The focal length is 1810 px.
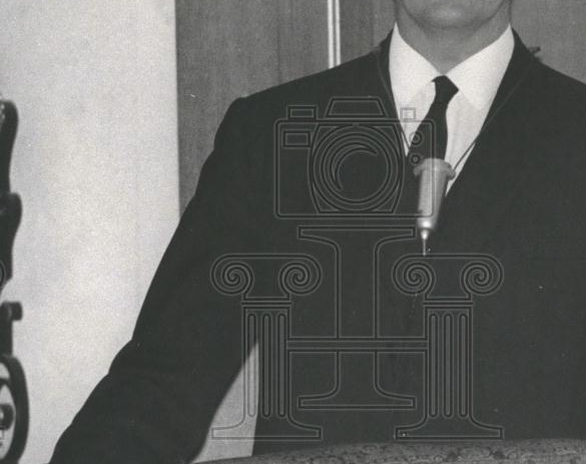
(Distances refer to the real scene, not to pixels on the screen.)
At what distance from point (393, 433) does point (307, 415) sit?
215 millimetres

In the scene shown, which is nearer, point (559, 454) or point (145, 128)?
point (559, 454)

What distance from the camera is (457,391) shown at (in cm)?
437

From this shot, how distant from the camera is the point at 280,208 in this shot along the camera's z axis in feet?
14.9

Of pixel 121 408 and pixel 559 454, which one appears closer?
pixel 559 454

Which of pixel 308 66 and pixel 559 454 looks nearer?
pixel 559 454

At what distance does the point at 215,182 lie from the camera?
15.0 feet

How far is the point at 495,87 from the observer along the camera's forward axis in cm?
456

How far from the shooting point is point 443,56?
4.57 meters

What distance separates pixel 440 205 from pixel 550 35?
533 millimetres

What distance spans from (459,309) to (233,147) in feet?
2.32

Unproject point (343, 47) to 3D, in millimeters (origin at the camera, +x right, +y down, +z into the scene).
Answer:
(128, -470, 4607)

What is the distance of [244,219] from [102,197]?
363 mm

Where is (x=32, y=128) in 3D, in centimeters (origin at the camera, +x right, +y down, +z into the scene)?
(-66, -26, 461)

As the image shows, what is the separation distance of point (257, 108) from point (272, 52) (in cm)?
15

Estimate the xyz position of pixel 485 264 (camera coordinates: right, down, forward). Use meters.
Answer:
(0.47, 0.08, 4.42)

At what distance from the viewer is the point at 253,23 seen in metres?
4.62

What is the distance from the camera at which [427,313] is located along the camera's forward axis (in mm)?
4425

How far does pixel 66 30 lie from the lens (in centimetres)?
463

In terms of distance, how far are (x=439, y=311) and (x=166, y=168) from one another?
779mm

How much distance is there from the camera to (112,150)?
458cm
